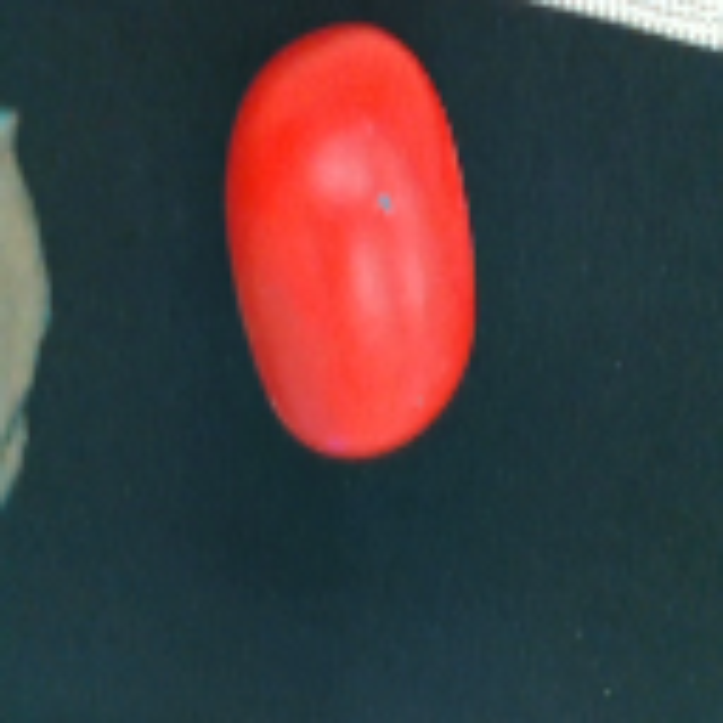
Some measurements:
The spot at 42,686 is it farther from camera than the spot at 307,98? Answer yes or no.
Yes
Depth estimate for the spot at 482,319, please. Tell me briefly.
It's about 18.8 cm away.
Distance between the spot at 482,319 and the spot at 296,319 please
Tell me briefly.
My estimate is 7.3 cm.
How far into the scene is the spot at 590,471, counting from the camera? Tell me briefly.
Looks like 21.0 cm.
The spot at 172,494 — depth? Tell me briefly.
About 20.5 cm from the camera.
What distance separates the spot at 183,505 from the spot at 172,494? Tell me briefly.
Just about 0.4 cm.
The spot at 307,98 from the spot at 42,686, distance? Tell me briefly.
Looks like 18.5 cm.
